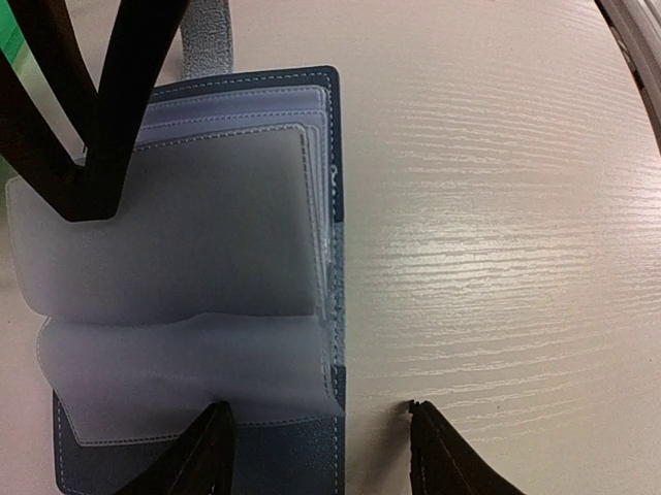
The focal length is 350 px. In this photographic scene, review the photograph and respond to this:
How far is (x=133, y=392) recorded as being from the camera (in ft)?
0.298

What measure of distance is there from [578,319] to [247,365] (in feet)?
0.366

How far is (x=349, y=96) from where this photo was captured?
12.0cm

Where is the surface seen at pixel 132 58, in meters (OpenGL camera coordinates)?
(-0.031, 0.030, -0.047)

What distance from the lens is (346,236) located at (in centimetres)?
10.9

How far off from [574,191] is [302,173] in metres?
0.102

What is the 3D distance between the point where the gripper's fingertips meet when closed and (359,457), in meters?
0.019

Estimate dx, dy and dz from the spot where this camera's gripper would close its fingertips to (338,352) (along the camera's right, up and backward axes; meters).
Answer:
(0.005, 0.020, -0.008)

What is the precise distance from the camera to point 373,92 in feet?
0.393

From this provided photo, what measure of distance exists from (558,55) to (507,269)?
10.9 cm

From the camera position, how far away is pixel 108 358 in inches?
3.68

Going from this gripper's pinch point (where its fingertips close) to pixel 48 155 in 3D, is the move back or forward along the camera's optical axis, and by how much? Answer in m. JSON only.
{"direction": "back", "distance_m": 0.033}

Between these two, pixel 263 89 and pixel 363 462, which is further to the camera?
pixel 263 89

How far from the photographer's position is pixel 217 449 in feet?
0.241

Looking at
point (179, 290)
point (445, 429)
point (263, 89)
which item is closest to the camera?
point (445, 429)

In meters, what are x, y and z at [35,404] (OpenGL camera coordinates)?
(-0.118, -0.068, -0.101)

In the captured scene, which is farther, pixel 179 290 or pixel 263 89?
pixel 263 89

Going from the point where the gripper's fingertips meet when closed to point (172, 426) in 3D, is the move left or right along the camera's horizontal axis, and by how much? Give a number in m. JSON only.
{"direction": "left", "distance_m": 0.044}

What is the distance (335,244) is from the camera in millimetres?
108

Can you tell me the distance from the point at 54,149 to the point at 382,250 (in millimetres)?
94

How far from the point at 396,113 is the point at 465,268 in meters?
0.058

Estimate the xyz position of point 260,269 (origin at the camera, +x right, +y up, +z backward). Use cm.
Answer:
(-1.7, -0.8, -9.7)

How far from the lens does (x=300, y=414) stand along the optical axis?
92mm

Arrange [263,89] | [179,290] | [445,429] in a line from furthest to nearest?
1. [263,89]
2. [179,290]
3. [445,429]

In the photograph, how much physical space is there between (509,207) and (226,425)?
0.111m

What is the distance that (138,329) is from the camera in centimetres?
9.6

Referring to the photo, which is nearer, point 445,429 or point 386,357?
point 445,429
